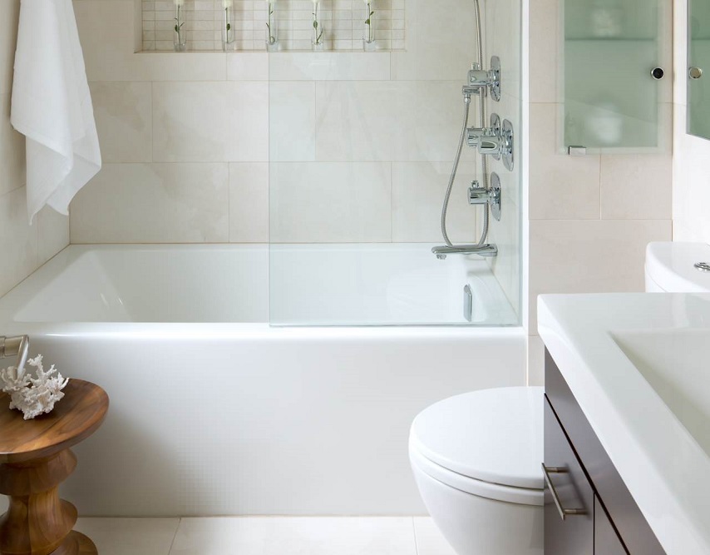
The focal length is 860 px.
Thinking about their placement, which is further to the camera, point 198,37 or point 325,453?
point 198,37

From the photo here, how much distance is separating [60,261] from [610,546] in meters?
2.47

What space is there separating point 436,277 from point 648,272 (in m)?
0.66

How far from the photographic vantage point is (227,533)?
7.93ft

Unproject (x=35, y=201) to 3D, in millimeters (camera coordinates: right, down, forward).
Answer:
(-997, -236, 2697)

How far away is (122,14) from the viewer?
3236mm

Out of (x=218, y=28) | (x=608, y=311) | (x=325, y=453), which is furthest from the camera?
(x=218, y=28)

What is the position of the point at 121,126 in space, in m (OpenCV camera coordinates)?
(-0.89, -0.58, 3.31)

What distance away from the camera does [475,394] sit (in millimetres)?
2035

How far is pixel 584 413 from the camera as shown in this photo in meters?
1.19

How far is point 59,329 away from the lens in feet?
7.95

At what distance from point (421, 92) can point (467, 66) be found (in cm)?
14

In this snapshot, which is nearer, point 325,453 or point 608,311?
point 608,311

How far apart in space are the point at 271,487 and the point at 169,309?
102cm

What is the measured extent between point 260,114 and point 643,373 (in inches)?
91.8

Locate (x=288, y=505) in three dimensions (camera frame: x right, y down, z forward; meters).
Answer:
(-0.19, 0.66, 2.49)

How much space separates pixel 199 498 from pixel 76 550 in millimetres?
391

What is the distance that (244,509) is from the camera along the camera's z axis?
8.18ft

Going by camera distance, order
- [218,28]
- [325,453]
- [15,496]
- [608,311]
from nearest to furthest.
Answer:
[608,311] < [15,496] < [325,453] < [218,28]

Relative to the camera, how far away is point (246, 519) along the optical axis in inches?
98.0

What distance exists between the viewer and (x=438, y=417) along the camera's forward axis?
1.91m

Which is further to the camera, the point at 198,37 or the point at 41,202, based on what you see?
the point at 198,37

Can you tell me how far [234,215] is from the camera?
3.37 meters
